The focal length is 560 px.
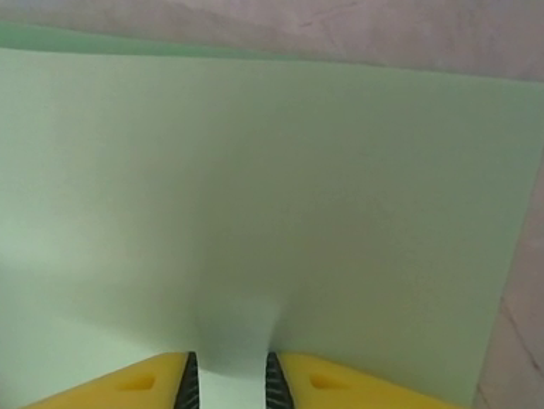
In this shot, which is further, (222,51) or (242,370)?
(242,370)

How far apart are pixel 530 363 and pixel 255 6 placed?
58 millimetres

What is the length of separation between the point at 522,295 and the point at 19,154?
0.077 meters

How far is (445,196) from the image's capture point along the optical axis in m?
0.069

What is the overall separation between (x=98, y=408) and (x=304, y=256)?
34 mm

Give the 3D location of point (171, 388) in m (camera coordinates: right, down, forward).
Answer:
(-0.014, 0.025, 0.076)

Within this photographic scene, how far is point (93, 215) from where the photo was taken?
0.291 ft

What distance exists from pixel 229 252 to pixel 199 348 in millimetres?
23

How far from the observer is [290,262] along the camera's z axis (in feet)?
0.266

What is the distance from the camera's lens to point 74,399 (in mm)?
72

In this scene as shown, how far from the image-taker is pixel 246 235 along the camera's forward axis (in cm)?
8.1

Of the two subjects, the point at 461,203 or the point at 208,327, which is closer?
the point at 461,203

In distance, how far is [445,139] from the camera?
0.217ft

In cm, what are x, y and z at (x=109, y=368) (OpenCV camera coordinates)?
(-3.2, 3.2, 10.8)

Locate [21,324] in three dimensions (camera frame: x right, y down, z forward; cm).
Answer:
(-5.1, 2.5, 11.1)

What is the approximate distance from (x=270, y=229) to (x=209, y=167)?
0.012 metres

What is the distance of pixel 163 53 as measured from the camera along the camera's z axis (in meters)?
0.072

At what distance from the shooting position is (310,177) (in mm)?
74

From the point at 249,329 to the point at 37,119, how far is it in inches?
1.85

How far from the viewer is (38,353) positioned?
0.114 meters
